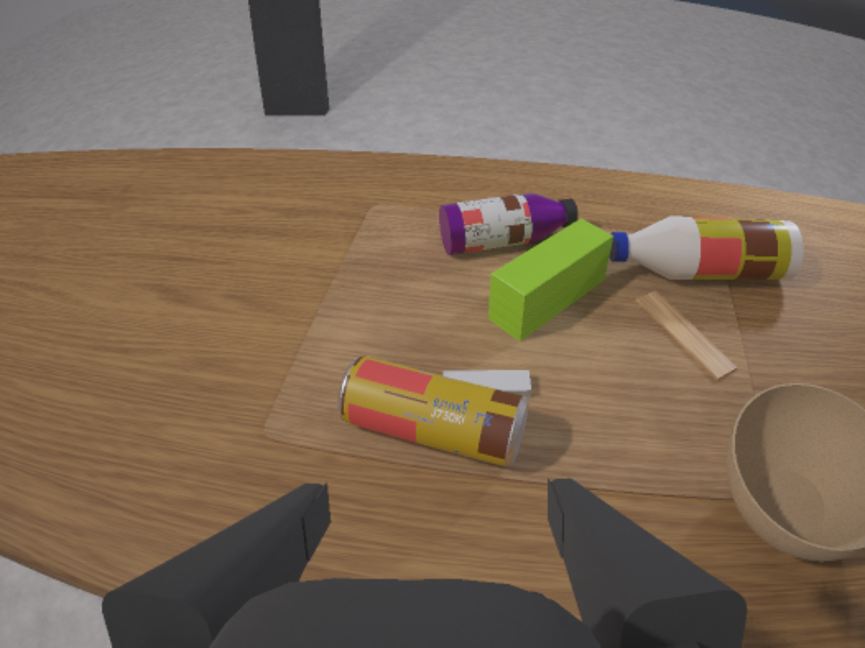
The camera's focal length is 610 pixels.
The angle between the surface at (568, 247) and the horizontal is 0 degrees.
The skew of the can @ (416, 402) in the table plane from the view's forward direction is 69 degrees.
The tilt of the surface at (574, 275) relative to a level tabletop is 90 degrees.
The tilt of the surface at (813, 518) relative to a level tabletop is 1 degree.
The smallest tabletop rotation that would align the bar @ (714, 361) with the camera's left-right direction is 65 degrees.
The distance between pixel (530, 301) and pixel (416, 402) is 14.4 centimeters.
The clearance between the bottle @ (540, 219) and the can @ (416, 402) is 17.1 centimeters.
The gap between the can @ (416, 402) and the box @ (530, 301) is 8.7 centimeters.
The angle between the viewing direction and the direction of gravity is 46 degrees.
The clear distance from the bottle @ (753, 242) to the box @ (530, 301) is 0.5 centimeters.
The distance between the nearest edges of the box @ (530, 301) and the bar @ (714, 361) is 4.1 centimeters.
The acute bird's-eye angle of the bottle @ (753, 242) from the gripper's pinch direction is 0 degrees.
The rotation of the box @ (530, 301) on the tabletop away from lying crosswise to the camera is 41 degrees.
